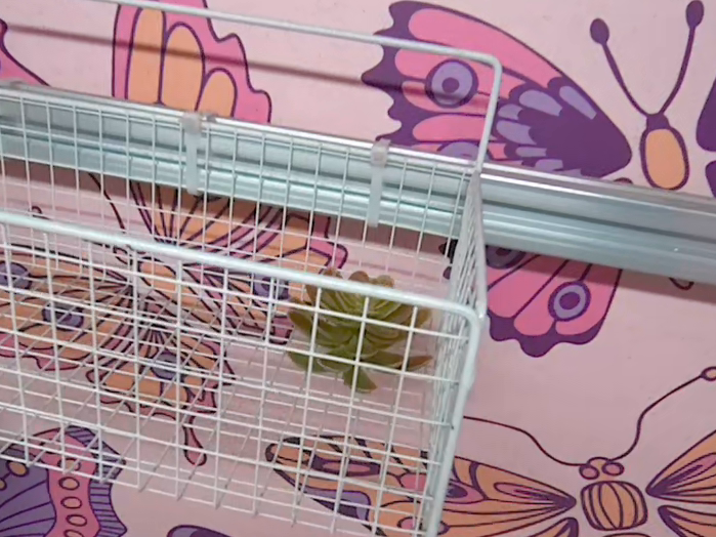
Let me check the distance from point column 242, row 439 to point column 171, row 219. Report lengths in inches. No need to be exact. 5 in.
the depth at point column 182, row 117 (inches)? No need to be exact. 13 in.
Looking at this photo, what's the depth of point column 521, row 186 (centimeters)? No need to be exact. 33 cm.
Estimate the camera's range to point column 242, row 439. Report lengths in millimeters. 430 mm.
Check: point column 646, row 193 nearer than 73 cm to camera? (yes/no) Yes.
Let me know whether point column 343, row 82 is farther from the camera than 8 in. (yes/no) Yes.
